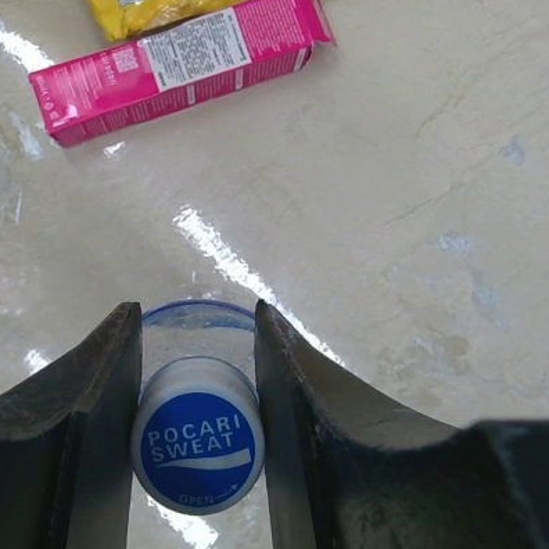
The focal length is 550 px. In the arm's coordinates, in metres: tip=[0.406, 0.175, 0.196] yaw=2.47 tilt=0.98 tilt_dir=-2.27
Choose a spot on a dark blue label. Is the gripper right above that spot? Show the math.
Dark blue label: pixel (197, 445)
Going straight down, the gripper lands at: (190, 309)
Offset right in the picture ≈ -0.001 m
Offset up in the picture ≈ -0.028 m
Picture right, in the arm's axes = (cos(yaw), sin(yaw)) = (cos(2.47), sin(2.47)) = (-0.783, 0.622)
Picture up, in the arm's axes = (-sin(yaw), cos(yaw)) = (-0.622, -0.783)
Move = offset right × picture right + offset up × picture up = -0.001 × (-0.783, 0.622) + (-0.028) × (-0.622, -0.783) = (0.018, 0.021) m
New position = tip + move = (0.406, 0.175) + (0.018, 0.021) = (0.424, 0.196) m
Length of the move = √(0.018² + 0.021²) = 0.028 m
Lined up (within 0.02 m)? 0.028 ≥ 0.02, so no
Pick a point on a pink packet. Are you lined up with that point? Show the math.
Pink packet: pixel (147, 78)
Going straight down, the gripper lands at: (190, 309)
Offset right in the picture ≈ -0.025 m
Offset up in the picture ≈ 0.127 m
Picture right, in the arm's axes = (cos(yaw), sin(yaw)) = (cos(2.47), sin(2.47)) = (-0.783, 0.622)
Picture up, in the arm's axes = (-sin(yaw), cos(yaw)) = (-0.622, -0.783)
Move = offset right × picture right + offset up × picture up = -0.025 × (-0.783, 0.622) + 0.127 × (-0.622, -0.783) = (-0.059, -0.115) m
New position = tip + move = (0.406, 0.175) + (-0.059, -0.115) = (0.347, 0.060) m
Length of the move = √((-0.059)² + (-0.115)²) = 0.129 m
Lined up (within 0.02 m)? 0.129 ≥ 0.02, so no
